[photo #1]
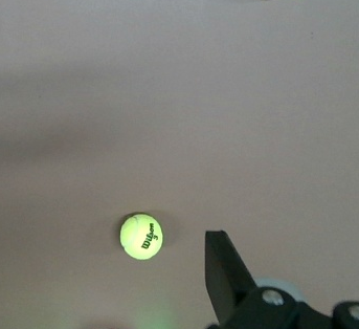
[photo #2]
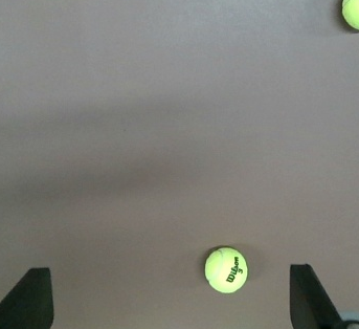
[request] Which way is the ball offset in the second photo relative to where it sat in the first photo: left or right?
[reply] Right
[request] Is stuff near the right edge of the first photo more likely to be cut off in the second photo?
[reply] Yes
